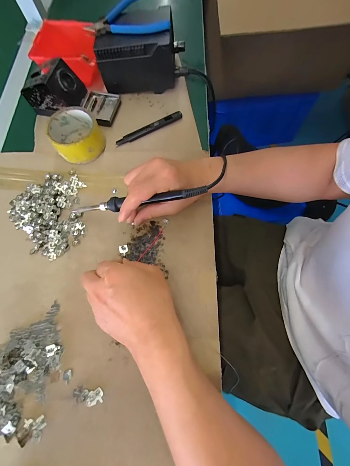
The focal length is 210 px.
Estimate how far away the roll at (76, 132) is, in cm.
38.2
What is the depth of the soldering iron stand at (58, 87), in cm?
39.8
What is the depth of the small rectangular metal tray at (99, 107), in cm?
42.2
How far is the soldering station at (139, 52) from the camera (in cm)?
42.5
